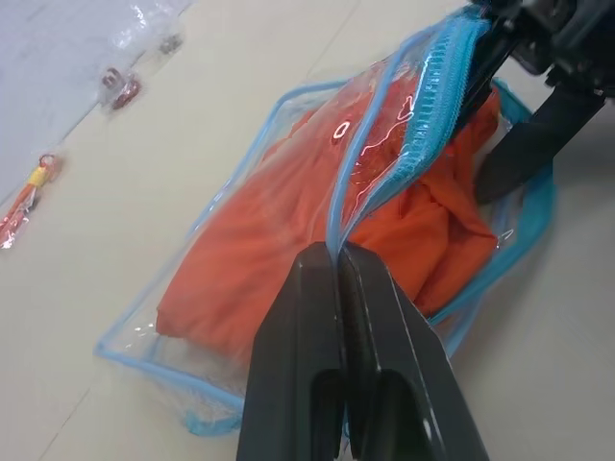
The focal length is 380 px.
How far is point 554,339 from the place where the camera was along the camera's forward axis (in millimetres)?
145

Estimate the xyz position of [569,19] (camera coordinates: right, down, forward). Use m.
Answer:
(0.092, -0.075, 0.132)

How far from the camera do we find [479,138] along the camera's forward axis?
0.182 metres

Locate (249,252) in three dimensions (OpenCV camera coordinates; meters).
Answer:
(-0.027, 0.009, 0.175)

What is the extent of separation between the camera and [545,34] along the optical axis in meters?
0.143

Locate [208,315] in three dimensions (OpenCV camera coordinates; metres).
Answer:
(-0.045, 0.038, 0.173)

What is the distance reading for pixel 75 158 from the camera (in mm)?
476

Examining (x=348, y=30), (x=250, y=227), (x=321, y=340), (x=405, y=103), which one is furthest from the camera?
(x=348, y=30)

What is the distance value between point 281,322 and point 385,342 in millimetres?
18

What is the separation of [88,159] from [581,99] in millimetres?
492

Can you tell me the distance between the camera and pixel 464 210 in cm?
15.5

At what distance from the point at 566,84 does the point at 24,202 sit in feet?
1.792

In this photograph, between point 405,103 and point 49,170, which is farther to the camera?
point 49,170

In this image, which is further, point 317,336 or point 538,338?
point 538,338

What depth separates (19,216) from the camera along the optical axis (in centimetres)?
44.9

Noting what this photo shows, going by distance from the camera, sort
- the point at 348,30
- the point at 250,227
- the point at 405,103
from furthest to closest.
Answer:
1. the point at 348,30
2. the point at 250,227
3. the point at 405,103

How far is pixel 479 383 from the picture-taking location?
14.8 cm

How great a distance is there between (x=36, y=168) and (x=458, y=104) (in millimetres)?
548

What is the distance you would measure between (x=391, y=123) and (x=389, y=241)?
1.73 inches

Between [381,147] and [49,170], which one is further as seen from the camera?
[49,170]

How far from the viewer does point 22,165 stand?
50.8 cm

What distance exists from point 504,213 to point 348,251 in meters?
0.127

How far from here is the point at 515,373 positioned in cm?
14.5
